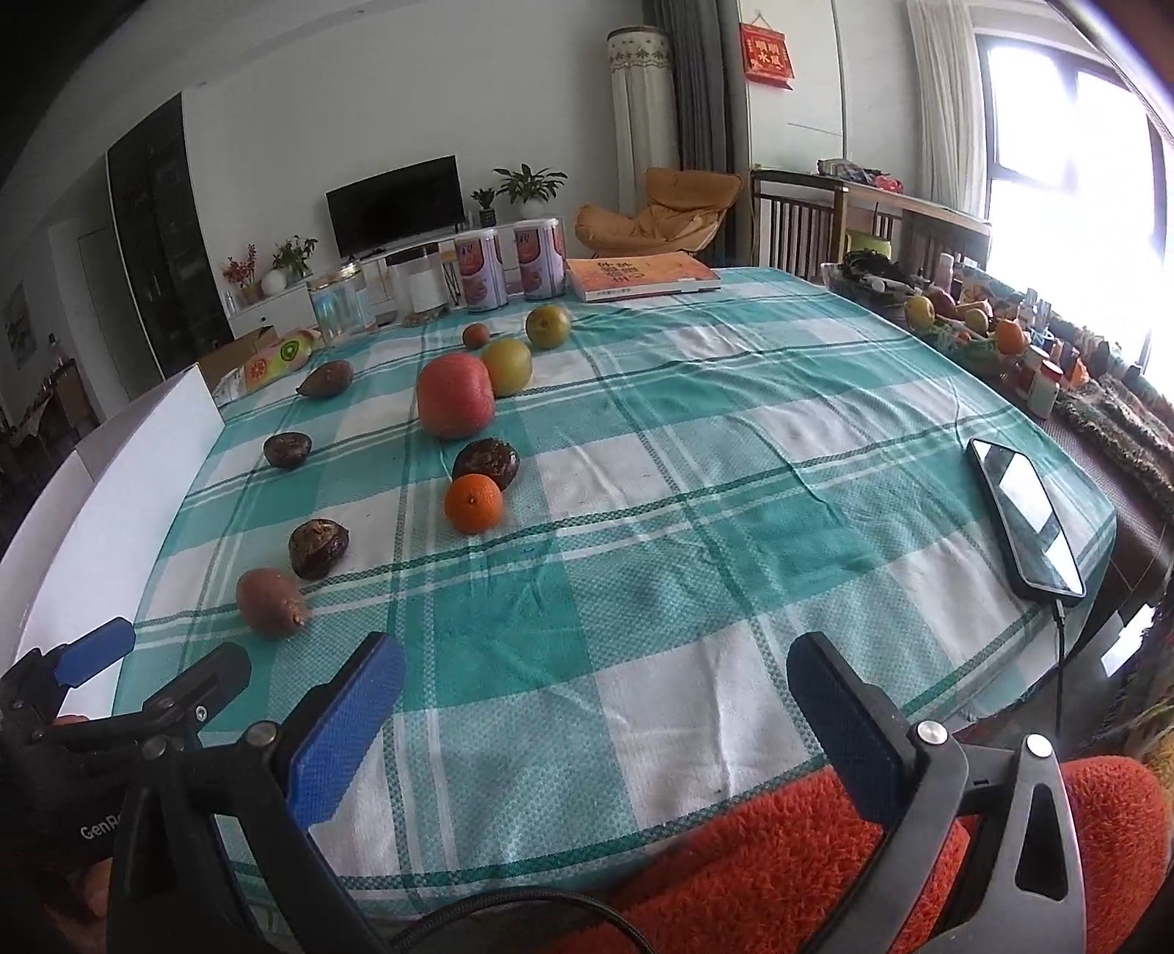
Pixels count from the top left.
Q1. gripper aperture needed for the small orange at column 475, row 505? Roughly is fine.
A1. Something like 36 mm.

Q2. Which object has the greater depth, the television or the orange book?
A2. The television is farther.

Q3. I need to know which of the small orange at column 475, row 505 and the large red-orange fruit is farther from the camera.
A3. The large red-orange fruit.

